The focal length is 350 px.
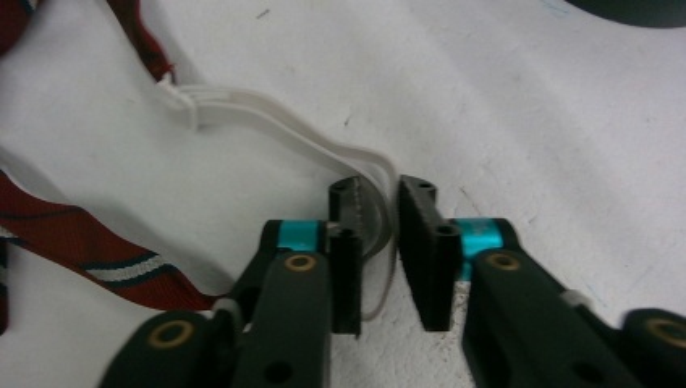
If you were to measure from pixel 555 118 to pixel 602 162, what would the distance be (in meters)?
0.023

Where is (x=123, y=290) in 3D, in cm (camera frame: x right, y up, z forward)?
(-5.6, -2.5, 9.0)

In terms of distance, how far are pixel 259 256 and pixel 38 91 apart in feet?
0.285

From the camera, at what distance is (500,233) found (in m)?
0.077

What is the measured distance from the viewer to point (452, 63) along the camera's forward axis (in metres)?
0.115

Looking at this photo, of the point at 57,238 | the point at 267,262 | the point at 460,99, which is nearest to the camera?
the point at 267,262

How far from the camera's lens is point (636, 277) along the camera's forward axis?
0.120 metres

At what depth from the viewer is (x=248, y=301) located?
0.068m

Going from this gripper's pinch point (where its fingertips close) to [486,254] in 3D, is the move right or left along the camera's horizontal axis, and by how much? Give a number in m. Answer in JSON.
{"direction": "right", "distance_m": 0.019}

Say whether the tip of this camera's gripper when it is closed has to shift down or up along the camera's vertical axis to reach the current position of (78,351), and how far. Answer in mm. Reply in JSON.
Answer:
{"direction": "down", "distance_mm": 39}

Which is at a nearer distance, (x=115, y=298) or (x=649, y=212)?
(x=115, y=298)

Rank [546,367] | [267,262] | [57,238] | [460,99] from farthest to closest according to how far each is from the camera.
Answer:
[460,99]
[57,238]
[267,262]
[546,367]

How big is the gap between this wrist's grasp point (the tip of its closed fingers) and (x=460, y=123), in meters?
0.042

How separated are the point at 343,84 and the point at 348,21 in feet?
0.068

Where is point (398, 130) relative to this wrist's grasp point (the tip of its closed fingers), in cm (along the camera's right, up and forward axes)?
(0.9, 2.7, 0.0)

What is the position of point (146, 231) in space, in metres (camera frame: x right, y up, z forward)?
(-0.058, -0.011, 0.103)

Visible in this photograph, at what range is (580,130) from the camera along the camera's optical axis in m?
0.120

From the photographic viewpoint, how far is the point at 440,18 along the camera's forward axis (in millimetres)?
116

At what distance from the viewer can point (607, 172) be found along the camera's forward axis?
0.395 ft

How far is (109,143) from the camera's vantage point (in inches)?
4.06

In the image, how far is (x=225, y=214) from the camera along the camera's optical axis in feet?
0.348

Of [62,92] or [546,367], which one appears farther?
[62,92]

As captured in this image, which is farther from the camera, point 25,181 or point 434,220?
point 25,181

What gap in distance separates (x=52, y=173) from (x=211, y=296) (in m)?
0.060

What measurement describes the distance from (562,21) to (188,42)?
0.124m

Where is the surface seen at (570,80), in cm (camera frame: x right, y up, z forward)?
(7.8, 3.9, 12.0)
